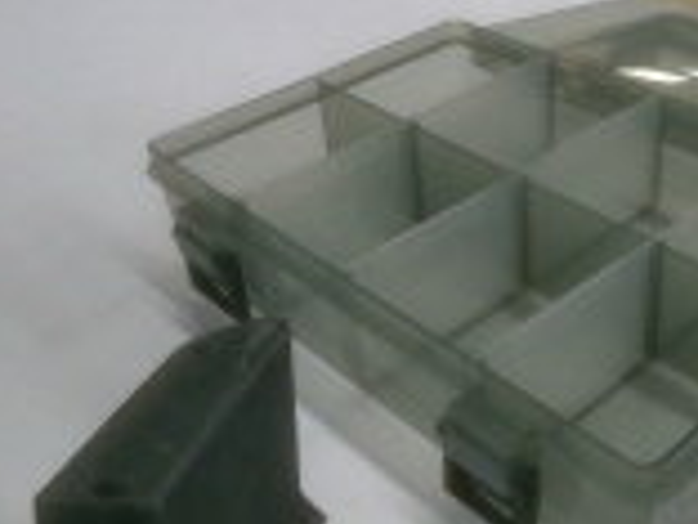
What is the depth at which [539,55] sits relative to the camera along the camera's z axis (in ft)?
1.077

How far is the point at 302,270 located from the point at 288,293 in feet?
0.062

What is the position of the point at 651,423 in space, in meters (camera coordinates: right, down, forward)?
(0.078, 0.041, 0.240)

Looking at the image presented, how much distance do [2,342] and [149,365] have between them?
0.162 ft

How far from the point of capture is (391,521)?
0.230 m

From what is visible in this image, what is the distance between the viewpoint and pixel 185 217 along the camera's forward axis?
291 millimetres

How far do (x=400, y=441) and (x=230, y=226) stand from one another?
0.249 feet

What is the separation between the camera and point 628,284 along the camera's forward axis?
0.773 feet

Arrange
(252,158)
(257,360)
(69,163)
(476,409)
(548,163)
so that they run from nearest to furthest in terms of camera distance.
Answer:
(257,360) < (476,409) < (548,163) < (252,158) < (69,163)

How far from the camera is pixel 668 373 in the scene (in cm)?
25.2

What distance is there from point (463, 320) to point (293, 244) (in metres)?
0.057

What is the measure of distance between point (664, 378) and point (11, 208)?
0.242m

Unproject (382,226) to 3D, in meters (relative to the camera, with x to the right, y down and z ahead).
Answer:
(0.012, -0.011, 0.311)

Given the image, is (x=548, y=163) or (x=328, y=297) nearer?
(x=328, y=297)

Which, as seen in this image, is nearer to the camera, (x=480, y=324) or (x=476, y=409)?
(x=476, y=409)

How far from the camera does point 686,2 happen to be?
429 millimetres

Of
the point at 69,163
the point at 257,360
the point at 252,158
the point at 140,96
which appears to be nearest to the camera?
the point at 257,360

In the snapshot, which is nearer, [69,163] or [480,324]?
[480,324]

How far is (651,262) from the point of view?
0.236 meters

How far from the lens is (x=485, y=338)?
0.278 m

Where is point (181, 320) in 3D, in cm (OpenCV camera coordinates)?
(-4.9, 1.8, 30.6)

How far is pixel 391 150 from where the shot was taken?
30.2 centimetres

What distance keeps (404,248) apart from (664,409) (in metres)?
0.080
